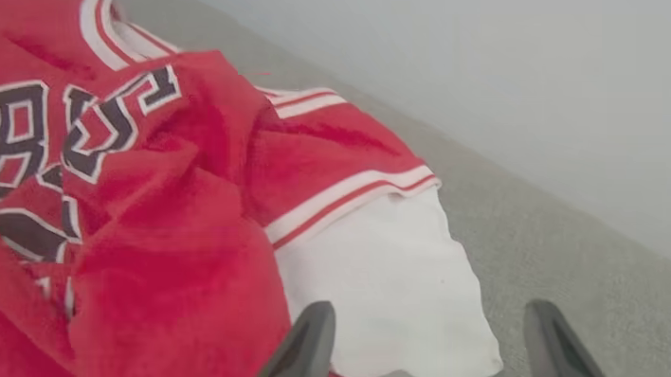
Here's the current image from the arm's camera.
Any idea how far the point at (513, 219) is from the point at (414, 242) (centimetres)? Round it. 8 centimetres
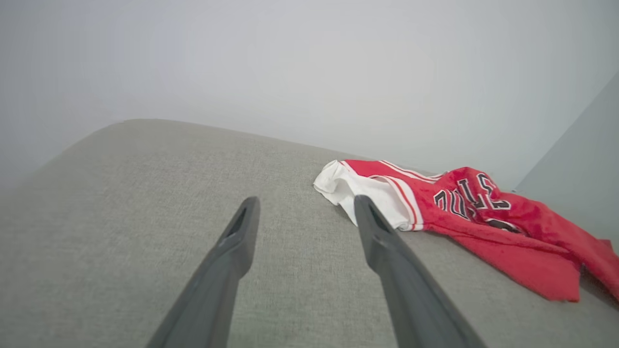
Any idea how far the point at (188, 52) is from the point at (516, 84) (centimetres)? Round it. 72 centimetres
